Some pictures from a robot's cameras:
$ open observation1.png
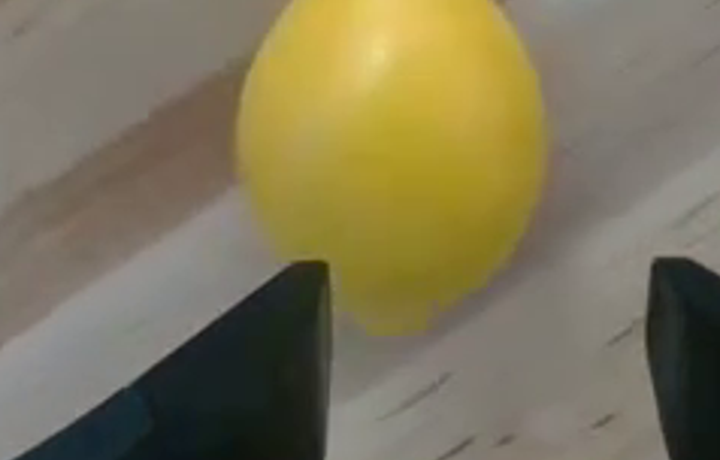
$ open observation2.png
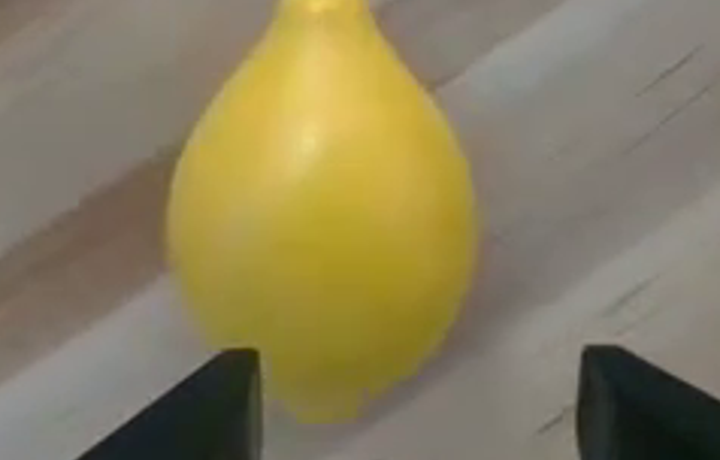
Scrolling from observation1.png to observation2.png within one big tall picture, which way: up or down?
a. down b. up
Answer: b. up
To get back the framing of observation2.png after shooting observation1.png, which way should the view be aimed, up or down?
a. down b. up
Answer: b. up
